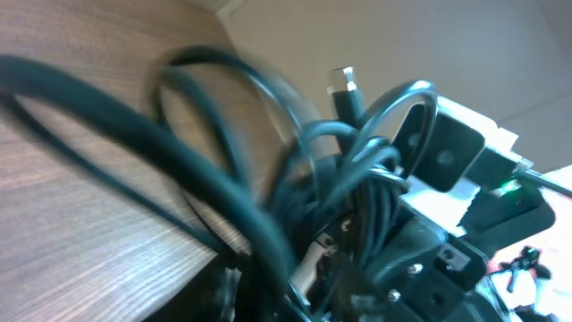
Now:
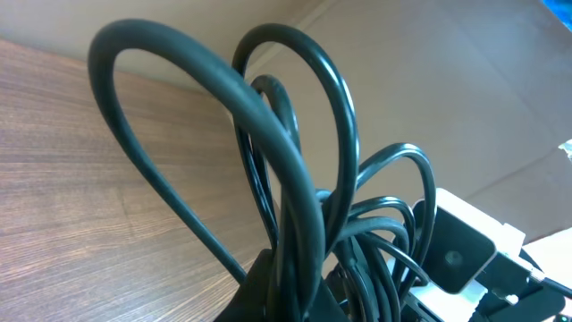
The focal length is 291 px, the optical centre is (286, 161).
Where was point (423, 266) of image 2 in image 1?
moved
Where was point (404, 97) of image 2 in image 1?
[423, 25]
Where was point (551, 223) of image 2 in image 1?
[549, 164]
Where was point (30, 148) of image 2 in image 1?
[20, 54]
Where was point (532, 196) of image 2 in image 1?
[536, 137]
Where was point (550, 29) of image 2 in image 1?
out of view
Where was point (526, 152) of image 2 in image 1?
[542, 91]
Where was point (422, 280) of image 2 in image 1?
moved
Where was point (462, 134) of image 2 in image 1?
[478, 69]
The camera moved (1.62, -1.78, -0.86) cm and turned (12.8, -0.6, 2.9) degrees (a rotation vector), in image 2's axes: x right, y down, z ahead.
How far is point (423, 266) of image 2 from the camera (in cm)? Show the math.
Match in image 1: it moved, so can't triangulate
Depth by eye ~ 16.7 cm
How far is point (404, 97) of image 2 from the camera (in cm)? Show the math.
Match in image 1: (423, 25)
Lens distortion: small
Without the rotation = (423, 25) rotated by (-12.8, 0.6, -2.9) degrees = (411, 91)
Shift in x = 411 - 404 = 7 px, too small to triangulate
Depth by eye ~ 75.3 cm
